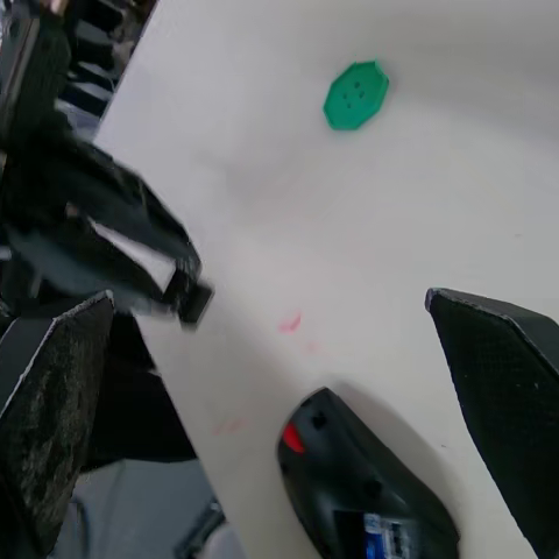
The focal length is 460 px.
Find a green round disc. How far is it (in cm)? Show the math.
Pixel: (358, 96)
Endpoints: (328, 120), (382, 71)
Span in pixels = √((382 − 328)² + (120 − 71)²) = 73 px
True span ≈ 4.4 cm
Depth = focal length × true span ÷ span in pixels = 460 × 4.4 ÷ 73 = 27.7 cm
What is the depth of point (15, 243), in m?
0.158
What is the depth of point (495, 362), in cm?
7.7
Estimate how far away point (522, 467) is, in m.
0.071
